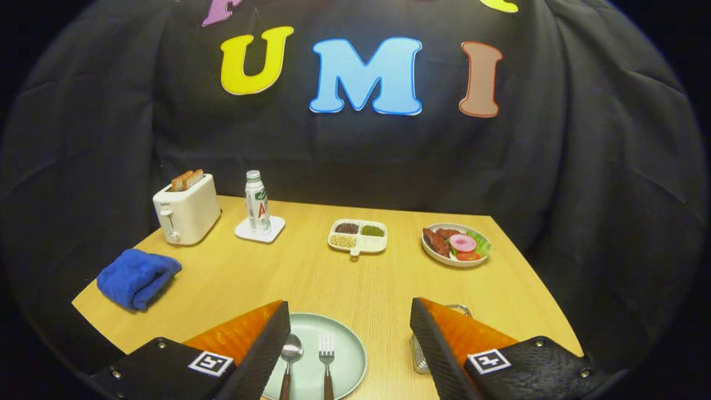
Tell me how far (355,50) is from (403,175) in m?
0.511

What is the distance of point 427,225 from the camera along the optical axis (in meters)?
0.775

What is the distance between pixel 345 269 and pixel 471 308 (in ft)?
1.000

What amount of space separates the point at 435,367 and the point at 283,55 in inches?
37.44

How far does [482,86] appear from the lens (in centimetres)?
64.0

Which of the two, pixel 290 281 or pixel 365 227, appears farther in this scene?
pixel 365 227

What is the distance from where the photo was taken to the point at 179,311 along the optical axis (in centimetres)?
34.9

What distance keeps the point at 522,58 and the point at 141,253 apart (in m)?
1.310

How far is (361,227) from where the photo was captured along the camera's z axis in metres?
0.725

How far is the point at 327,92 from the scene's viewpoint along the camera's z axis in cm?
72.9

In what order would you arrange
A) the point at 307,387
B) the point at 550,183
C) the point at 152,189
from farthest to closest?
the point at 152,189 > the point at 550,183 > the point at 307,387

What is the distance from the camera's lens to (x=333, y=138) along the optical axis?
2.604 feet

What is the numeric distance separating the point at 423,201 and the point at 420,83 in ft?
1.496

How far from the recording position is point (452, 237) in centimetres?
65.7

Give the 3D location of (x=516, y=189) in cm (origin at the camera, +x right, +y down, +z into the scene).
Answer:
(58.6, -4.7, 75.9)

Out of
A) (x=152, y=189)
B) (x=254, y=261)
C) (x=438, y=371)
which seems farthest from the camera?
(x=152, y=189)

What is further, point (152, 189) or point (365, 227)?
point (152, 189)

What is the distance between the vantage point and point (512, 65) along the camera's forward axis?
22.91 inches

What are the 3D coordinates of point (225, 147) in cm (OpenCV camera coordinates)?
(-51.8, -24.4, 86.8)

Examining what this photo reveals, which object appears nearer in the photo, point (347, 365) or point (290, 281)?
point (347, 365)

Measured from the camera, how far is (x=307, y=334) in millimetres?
356

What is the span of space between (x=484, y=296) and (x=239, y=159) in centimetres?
95.5

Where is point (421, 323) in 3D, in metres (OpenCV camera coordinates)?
(0.037, 0.078, 0.117)
